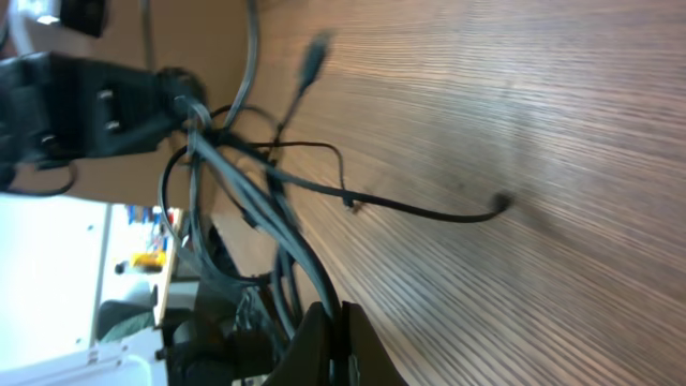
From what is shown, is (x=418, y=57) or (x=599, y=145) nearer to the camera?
(x=599, y=145)

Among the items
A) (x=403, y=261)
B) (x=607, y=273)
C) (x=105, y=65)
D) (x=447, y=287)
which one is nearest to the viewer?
(x=607, y=273)

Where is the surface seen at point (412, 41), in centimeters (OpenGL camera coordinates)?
(7.4, 15.3, -35.2)

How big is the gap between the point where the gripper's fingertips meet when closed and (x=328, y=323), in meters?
0.015

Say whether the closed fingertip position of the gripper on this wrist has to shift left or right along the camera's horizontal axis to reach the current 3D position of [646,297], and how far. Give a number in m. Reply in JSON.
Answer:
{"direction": "right", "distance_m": 0.162}

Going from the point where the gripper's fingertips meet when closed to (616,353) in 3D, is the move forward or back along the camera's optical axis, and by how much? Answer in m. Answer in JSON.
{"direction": "forward", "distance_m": 0.094}

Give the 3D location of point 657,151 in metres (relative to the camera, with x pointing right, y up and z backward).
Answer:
(0.170, 0.022, -0.184)

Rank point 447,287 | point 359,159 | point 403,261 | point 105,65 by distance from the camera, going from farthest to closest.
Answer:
point 359,159, point 403,261, point 447,287, point 105,65

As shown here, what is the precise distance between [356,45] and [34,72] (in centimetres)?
32.6

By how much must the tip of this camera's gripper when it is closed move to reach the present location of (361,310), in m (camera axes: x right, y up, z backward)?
(0.006, 0.005, 0.008)

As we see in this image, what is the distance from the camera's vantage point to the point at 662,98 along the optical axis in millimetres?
185

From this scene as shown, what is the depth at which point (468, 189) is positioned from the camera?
278mm

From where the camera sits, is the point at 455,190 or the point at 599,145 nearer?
the point at 599,145

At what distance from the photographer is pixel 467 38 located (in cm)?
29.5

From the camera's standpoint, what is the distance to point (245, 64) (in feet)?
2.766

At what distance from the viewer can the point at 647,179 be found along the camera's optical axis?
0.611 feet

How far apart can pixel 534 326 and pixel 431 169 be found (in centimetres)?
14.6

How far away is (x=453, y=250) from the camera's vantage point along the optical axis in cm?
28.4

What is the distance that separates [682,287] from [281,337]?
41.0cm

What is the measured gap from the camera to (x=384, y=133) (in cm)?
37.3

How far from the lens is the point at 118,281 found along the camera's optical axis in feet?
7.862

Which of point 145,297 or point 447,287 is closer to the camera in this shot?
point 447,287

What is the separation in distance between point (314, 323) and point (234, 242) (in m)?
0.706

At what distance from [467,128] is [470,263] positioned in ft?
0.358

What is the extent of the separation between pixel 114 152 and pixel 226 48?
2.151 feet

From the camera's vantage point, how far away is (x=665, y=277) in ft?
0.579

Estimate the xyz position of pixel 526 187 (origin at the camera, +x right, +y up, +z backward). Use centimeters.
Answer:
(13.0, 0.4, -24.0)
